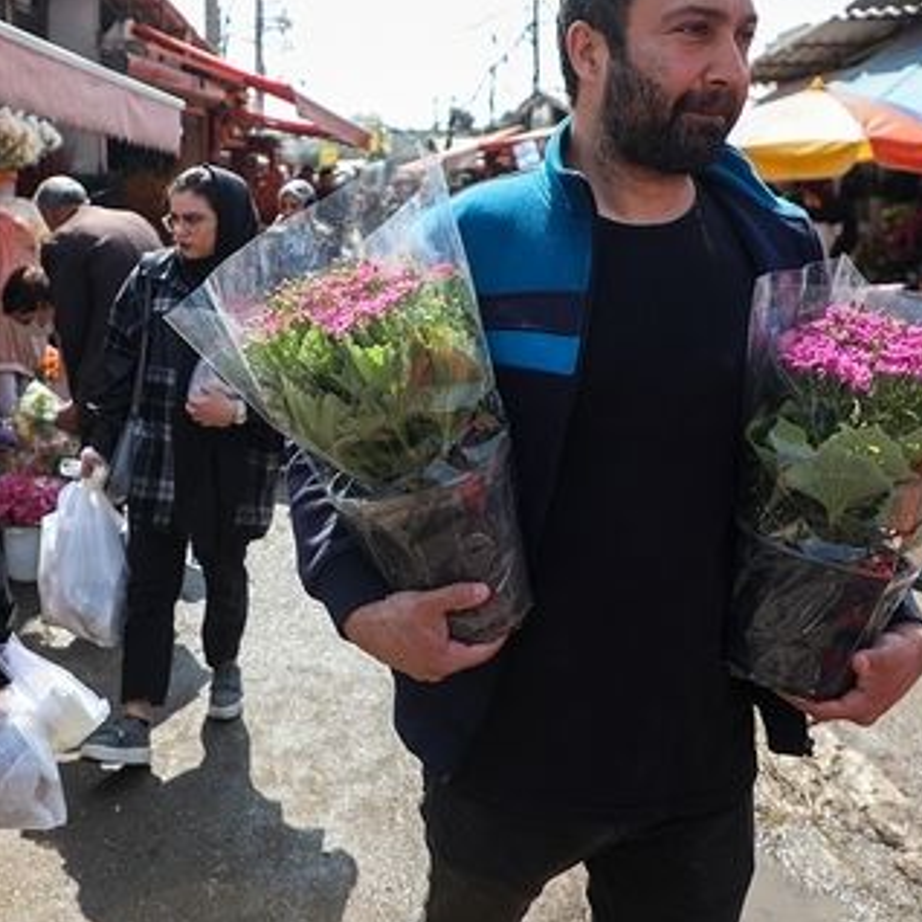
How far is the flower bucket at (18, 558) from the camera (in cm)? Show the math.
Opposite edges: (21, 526), (21, 584)
Real size ≈ 27.2 cm
Size in the image = 584 - 526 = 58 px
Focal length ≈ 1120 px
Distance = focal length × real size / size in the image = 1120 × 27.2 / 58 = 525.2 cm
